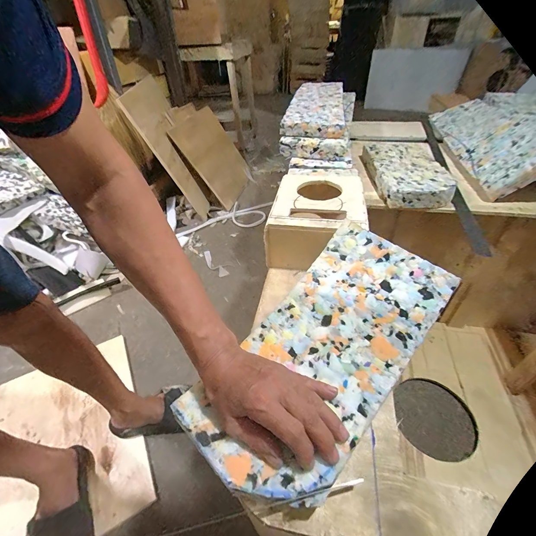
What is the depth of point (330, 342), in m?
0.305
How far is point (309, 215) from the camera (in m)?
0.522
